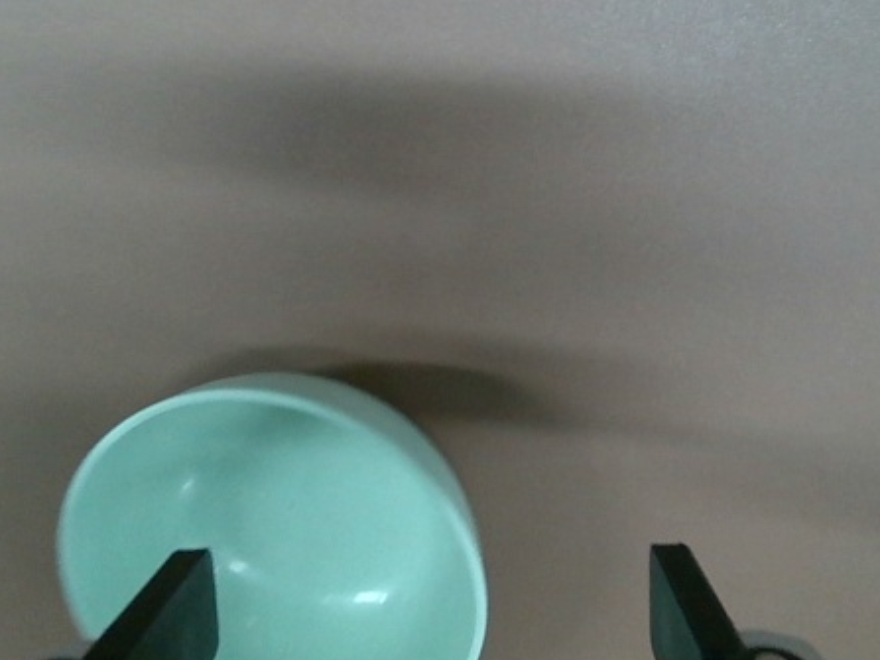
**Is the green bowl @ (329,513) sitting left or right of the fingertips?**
With respect to the fingers, the green bowl is located on the left.

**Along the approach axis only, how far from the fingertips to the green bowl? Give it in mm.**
Depth-wise, along the approach, the green bowl lies in front of the fingers by 109 mm.

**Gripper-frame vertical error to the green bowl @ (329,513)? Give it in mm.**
In the gripper's own frame, the vertical correction needed to align with the green bowl @ (329,513) is 37 mm down.

